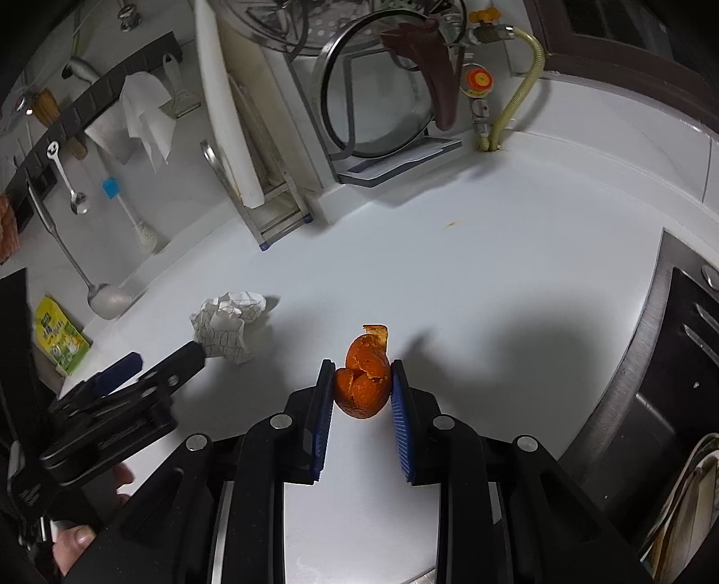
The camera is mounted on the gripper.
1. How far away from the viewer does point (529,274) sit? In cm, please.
The camera is 19.0cm from point (529,274).
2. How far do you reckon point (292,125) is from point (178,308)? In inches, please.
Roughly 11.3in in a straight line.
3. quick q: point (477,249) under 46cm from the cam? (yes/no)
Yes
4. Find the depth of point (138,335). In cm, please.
Point (138,335) sits about 33.3cm away.
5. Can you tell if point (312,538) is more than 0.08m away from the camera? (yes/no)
Yes
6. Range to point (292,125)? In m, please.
Maybe 0.253m.
